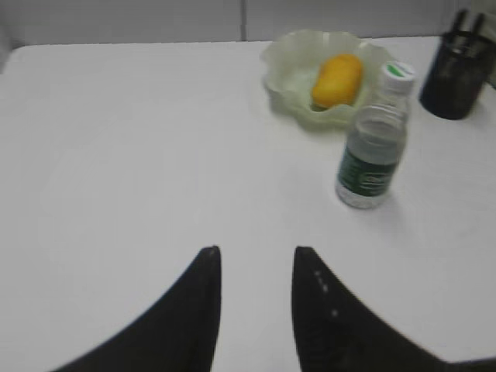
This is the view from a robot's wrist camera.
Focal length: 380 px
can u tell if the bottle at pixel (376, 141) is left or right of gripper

Right

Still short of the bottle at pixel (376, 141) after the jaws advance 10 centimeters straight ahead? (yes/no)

Yes

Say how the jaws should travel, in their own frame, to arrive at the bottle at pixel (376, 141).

12.2 centimeters right / 3.2 centimeters down / 26.6 centimeters forward

